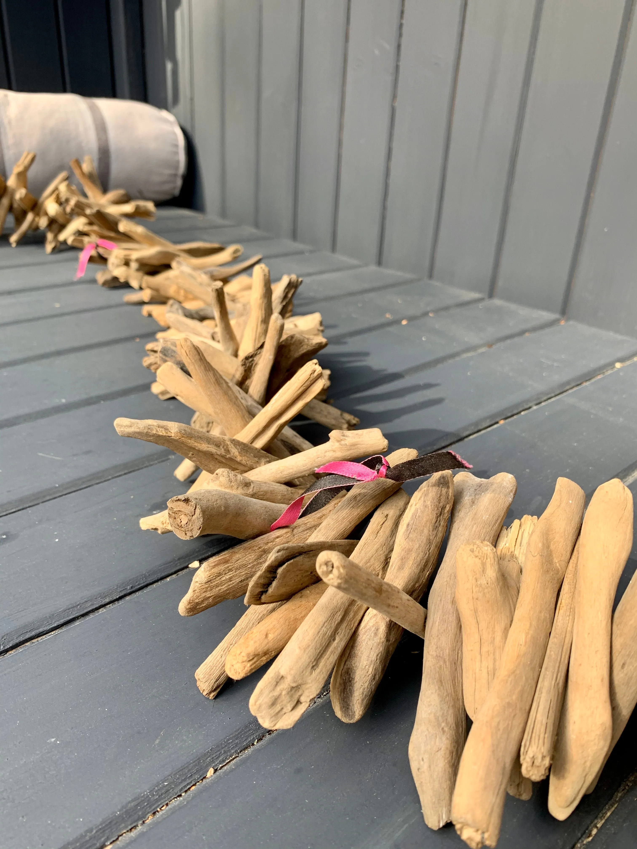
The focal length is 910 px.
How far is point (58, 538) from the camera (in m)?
0.423
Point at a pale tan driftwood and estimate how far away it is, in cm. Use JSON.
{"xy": [447, 648], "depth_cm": 32.2}
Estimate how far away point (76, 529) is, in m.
0.430
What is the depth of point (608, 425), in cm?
55.1
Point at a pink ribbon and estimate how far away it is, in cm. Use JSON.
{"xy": [330, 469], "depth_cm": 39.9}
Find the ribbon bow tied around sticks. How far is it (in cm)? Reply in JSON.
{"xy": [362, 474], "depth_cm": 39.4}
